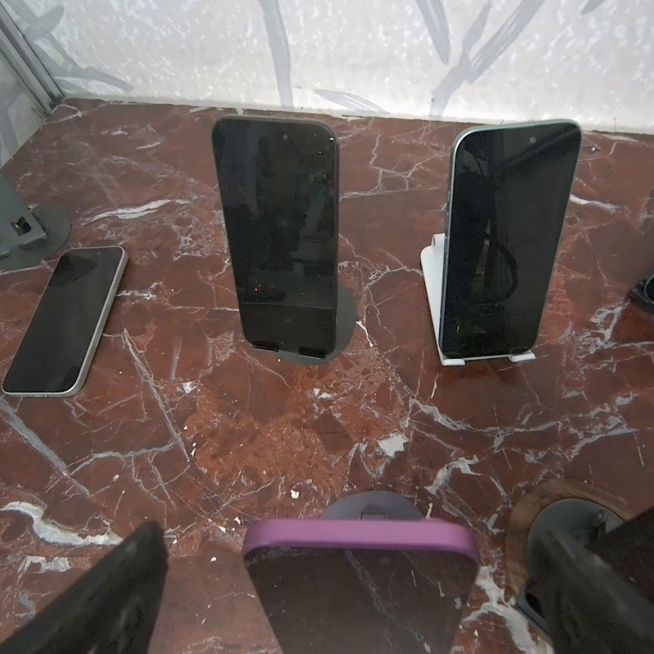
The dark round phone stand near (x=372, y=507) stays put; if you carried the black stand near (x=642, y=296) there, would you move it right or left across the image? left
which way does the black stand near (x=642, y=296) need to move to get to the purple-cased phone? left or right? left
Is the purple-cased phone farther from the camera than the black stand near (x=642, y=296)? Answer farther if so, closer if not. closer
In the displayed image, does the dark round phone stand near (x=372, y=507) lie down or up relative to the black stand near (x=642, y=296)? down
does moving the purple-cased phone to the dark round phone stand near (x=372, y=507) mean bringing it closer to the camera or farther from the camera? farther
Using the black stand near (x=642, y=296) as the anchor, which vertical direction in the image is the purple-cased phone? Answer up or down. down
